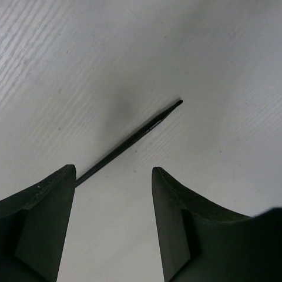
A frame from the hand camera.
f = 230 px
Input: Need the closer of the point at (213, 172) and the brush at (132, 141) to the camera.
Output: The brush at (132, 141), it seems.
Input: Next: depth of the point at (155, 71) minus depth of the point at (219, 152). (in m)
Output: Around -0.041m, I think.
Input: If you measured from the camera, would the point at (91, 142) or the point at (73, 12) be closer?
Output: The point at (73, 12) sits closer.
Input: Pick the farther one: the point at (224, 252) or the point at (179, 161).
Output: The point at (179, 161).
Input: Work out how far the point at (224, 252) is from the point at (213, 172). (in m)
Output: About 0.173m apart.
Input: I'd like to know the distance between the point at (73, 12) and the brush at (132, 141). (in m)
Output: Around 0.102m.
